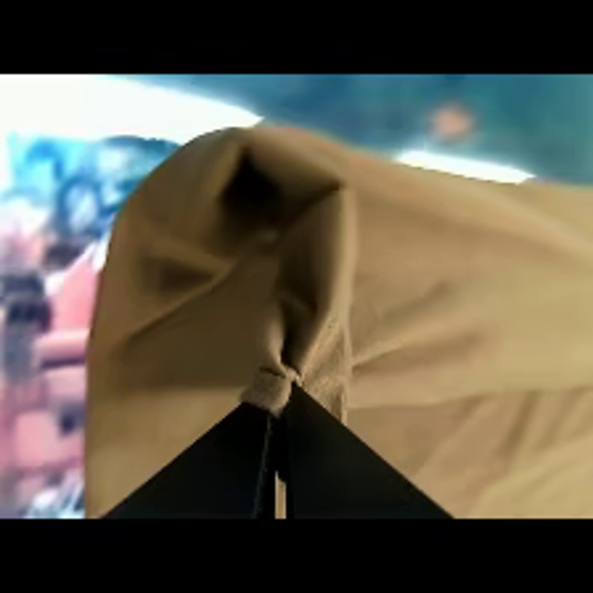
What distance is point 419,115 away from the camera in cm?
27.4

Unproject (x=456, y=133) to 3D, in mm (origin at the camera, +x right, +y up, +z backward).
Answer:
(82, 79, -290)

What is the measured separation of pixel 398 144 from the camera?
27.1 cm

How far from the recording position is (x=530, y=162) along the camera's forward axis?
32.8cm

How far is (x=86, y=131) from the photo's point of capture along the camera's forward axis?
0.661ft

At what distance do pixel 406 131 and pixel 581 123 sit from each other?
0.136m

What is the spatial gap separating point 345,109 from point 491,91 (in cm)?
9.1

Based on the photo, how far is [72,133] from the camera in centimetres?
20.0

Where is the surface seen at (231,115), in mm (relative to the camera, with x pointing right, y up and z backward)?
(-16, 67, -223)

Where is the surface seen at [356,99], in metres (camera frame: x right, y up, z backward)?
(0.032, 0.082, -0.252)

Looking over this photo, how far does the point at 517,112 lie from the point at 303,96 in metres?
0.133

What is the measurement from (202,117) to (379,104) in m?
0.082

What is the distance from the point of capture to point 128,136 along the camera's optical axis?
0.681ft

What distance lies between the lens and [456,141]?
292mm

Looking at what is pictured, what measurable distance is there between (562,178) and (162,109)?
0.776 feet

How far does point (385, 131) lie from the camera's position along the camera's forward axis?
26.5cm

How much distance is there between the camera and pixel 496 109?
0.995ft
